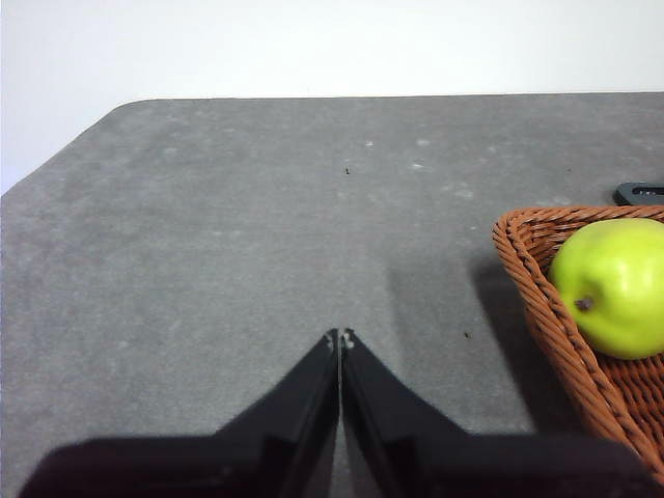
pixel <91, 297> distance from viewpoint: 33 centimetres
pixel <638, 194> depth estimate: 45 centimetres
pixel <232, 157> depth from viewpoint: 54 centimetres
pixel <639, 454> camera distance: 16 centimetres
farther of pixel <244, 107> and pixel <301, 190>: Pixel <244, 107>
